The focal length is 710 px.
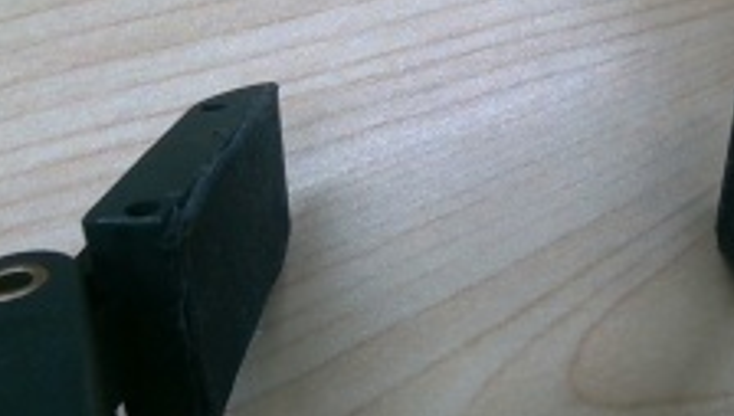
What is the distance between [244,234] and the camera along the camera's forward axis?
0.277 ft

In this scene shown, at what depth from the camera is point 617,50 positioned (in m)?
0.113

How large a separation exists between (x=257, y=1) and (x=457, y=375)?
71 mm

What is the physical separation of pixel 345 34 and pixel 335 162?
2.4cm

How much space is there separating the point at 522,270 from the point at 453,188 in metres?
0.016

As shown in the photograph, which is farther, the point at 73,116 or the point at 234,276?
the point at 73,116

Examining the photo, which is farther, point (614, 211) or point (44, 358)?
point (614, 211)

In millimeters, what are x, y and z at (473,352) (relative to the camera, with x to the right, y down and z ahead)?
(15, 20, 99)

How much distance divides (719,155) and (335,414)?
6.9 centimetres

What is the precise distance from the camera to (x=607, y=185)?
0.105m

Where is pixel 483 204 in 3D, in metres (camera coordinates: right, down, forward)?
(0.018, -0.001, 0.106)

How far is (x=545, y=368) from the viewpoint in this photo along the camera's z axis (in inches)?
3.80

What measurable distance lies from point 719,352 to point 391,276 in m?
0.047

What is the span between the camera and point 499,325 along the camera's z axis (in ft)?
0.326

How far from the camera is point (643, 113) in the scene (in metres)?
0.109

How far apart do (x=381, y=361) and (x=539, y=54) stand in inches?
2.19

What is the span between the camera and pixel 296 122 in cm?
11.4

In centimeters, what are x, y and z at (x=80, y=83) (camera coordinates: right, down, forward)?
(-4.6, -2.0, 12.0)

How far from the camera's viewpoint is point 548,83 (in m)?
0.112

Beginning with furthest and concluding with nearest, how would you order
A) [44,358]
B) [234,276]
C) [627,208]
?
1. [627,208]
2. [234,276]
3. [44,358]

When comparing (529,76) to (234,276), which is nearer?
(234,276)

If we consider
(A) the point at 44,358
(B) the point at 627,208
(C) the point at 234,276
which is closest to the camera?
(A) the point at 44,358

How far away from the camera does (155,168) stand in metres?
0.077
